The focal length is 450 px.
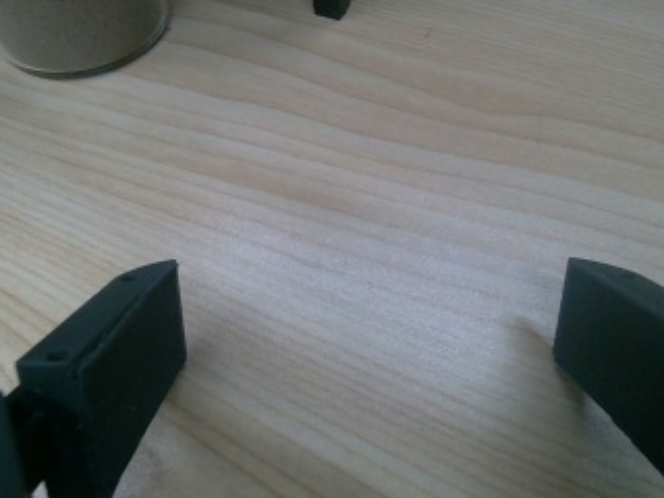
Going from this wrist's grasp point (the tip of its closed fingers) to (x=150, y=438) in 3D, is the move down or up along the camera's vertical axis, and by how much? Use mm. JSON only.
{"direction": "down", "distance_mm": 26}

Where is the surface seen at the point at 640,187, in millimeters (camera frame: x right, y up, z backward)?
(75, 15, -110)

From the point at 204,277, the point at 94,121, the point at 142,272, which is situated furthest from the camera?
the point at 94,121

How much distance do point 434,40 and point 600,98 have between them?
0.163ft

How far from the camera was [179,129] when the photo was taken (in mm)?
117

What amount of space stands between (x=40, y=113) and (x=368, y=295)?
10.2 centimetres

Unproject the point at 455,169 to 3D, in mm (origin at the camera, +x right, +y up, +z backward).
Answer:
(30, 20, -112)

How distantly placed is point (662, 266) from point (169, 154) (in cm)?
11.8

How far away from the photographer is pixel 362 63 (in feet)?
0.429

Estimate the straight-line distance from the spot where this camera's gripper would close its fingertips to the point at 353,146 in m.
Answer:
0.035

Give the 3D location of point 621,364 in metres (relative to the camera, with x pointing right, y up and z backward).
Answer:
(0.042, -0.017, -0.065)

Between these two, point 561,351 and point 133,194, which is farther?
point 133,194

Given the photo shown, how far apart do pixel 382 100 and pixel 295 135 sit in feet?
0.088

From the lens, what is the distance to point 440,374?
0.285ft

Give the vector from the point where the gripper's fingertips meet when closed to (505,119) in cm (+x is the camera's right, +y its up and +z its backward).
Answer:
(3.9, 4.3, -0.8)

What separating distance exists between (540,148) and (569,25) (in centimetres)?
5.5

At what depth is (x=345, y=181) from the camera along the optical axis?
0.110 m

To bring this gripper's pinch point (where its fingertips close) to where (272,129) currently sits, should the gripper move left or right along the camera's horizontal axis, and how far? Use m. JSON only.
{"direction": "left", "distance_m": 0.023}

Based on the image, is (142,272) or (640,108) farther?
(640,108)

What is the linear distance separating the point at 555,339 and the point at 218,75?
0.108 m

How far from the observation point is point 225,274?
3.81 inches

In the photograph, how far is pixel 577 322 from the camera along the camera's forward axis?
0.245 feet

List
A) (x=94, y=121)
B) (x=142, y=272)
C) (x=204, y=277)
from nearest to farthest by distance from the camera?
(x=142, y=272), (x=204, y=277), (x=94, y=121)

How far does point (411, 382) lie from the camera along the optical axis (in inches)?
3.39

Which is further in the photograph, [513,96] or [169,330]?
[513,96]

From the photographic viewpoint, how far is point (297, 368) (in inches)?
3.43

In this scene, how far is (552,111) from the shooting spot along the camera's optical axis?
0.401ft
